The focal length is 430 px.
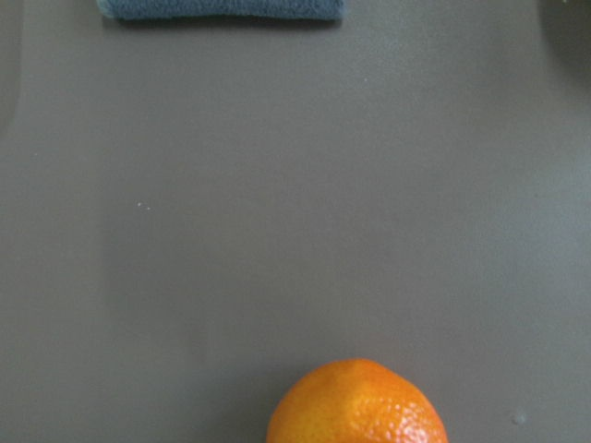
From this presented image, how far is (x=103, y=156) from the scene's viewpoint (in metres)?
0.22

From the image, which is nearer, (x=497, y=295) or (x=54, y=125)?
(x=497, y=295)

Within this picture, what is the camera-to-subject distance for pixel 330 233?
0.21 meters

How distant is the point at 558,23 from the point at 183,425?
267 millimetres

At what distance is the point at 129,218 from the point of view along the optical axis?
215 millimetres

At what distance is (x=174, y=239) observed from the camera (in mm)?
212

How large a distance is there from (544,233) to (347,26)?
0.14 m

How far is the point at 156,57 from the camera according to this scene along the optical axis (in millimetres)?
220

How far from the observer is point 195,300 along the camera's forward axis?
0.686 feet

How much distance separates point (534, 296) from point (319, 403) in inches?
4.55

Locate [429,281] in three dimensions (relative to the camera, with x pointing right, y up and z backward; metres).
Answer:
(0.064, -0.029, -0.202)

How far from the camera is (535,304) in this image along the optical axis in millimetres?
198

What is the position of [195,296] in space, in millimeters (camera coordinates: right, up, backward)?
(-49, -38, -209)

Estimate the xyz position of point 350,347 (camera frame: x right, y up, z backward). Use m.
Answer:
(0.026, -0.061, -0.202)

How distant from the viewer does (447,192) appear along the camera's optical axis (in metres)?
0.20

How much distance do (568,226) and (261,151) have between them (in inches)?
5.91

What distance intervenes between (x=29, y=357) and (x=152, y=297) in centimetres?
7.0

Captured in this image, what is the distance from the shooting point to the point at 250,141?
213 mm

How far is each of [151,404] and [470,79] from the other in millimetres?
222
